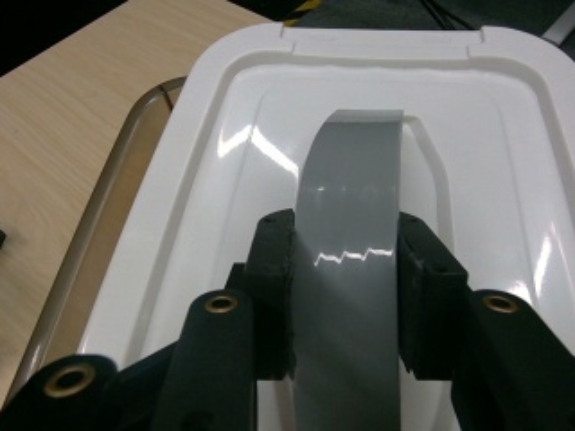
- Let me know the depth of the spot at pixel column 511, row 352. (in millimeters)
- 56 mm
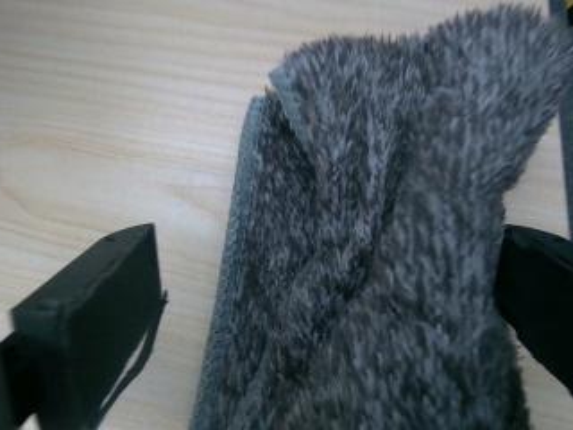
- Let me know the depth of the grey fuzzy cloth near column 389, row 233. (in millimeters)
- 85 mm
